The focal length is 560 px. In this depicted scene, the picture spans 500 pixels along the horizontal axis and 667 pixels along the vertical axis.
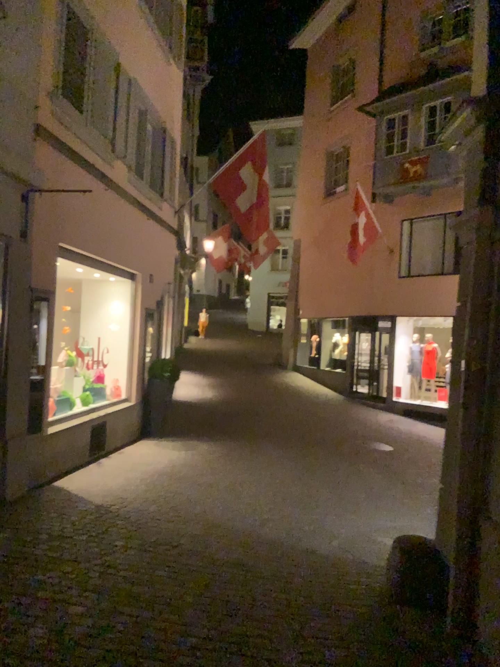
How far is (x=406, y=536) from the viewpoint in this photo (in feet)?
13.0

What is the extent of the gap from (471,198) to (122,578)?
3528 mm

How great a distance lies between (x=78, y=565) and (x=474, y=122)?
4080 millimetres

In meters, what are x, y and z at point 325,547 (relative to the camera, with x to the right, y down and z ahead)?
(0.65, 1.89, 4.78)

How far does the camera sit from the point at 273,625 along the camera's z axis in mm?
3410

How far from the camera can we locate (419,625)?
342 cm

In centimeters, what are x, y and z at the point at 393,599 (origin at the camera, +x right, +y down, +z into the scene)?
(96, 182, 372)

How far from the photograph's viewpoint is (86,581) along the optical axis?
12.0 feet

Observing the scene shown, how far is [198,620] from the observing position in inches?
132

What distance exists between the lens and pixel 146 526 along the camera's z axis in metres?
4.85

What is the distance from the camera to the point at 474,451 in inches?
133

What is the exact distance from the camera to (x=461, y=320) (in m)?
3.62

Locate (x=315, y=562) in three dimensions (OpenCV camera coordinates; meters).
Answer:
(0.53, 1.90, 4.48)

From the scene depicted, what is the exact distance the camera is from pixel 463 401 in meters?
3.50
